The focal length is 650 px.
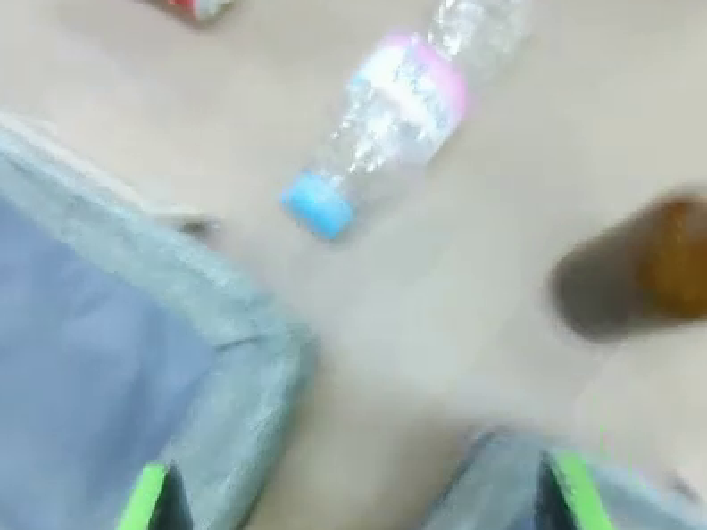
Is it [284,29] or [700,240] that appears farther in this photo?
[284,29]

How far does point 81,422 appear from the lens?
0.975 feet

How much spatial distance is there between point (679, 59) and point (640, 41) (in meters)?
0.028

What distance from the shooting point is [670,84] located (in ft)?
1.141

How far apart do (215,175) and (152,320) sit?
0.080m

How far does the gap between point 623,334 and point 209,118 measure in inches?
9.47

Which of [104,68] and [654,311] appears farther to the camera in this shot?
[104,68]

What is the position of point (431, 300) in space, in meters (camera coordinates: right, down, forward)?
(0.039, 0.018, 0.320)

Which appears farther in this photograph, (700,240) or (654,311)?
(654,311)

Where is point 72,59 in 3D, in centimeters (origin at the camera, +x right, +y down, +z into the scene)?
(-15.9, -11.9, 33.4)

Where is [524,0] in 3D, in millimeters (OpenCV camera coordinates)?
(100, -156, 352)

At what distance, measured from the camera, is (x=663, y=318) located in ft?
0.758

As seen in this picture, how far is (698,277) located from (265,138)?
22.0 centimetres

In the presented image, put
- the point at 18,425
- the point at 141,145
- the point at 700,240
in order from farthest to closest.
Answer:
the point at 141,145
the point at 18,425
the point at 700,240

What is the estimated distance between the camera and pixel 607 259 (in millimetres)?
259

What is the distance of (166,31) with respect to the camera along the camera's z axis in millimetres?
339

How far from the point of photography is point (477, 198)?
33.0 centimetres

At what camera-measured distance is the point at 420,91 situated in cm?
28.4

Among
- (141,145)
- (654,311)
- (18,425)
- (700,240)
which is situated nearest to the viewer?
(700,240)

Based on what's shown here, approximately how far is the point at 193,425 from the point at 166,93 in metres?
0.175

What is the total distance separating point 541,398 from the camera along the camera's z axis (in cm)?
31.4

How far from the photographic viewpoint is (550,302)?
12.68 inches

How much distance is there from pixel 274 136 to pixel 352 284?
87mm
